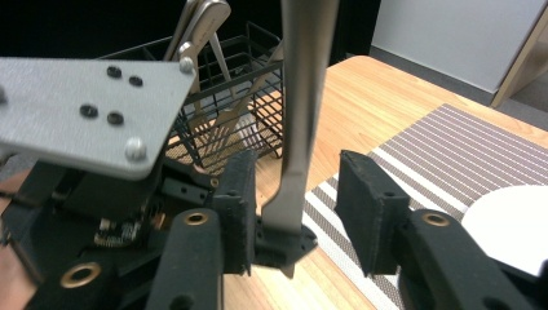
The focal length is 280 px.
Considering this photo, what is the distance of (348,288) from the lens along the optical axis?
238 millimetres

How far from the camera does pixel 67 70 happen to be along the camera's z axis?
0.320 feet

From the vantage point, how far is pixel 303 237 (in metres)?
0.16

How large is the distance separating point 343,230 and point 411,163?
0.13 metres

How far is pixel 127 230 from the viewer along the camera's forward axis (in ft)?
0.38

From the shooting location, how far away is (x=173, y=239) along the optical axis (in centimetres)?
6.1

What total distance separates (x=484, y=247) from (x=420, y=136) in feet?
0.52

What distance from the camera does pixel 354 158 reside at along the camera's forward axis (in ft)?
0.31

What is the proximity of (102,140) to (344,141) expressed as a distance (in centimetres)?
31.7

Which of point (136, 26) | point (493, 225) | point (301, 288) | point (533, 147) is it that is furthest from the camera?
point (136, 26)

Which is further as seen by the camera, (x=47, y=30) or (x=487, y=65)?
(x=487, y=65)

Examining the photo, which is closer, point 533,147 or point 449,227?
point 449,227

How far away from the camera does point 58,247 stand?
0.10 meters

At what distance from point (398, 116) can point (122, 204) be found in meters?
0.38

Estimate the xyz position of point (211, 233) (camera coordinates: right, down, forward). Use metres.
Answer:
(-0.014, 0.018, 0.063)

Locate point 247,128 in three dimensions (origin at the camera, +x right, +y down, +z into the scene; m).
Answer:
(-0.032, -0.033, 0.350)

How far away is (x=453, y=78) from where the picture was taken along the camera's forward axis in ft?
4.63
